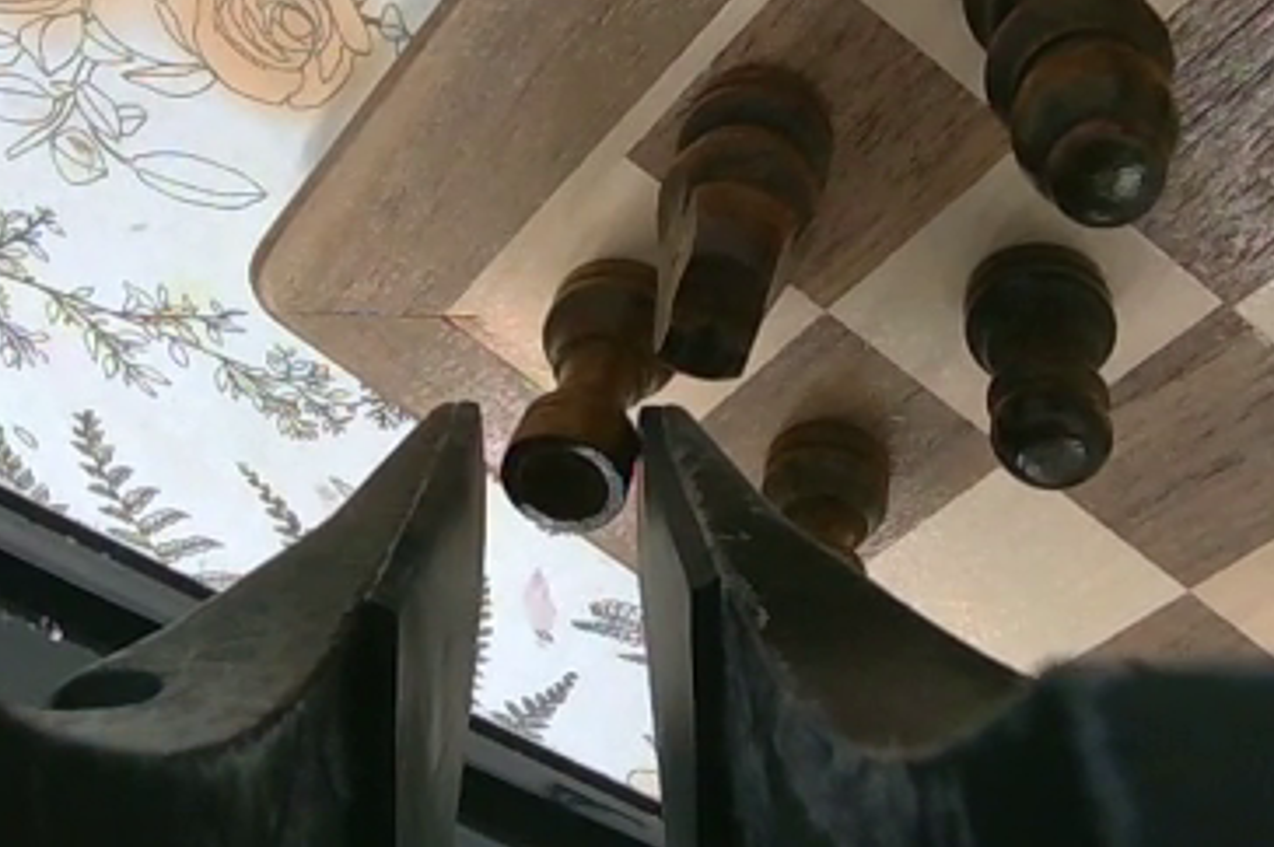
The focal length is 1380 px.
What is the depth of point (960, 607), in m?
0.18
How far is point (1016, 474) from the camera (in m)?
0.13
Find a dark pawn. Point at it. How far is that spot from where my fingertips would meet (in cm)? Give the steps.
Where the fingertips would meet: at (550, 446), depth ≈ 14.9 cm
Dark pawn: at (1079, 68), depth ≈ 10.3 cm
Forward = object depth - fingertip depth = 10.3 - 14.9 = -4.6 cm
Right of the fingertips ≈ 4.0 cm
Down from the fingertips ≈ -3.4 cm
Total distance = √(forward² + right² + down²) = √((-4.6)² + 4.0² + (-3.4)²) = 7.0 cm
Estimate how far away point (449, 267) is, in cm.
16.8
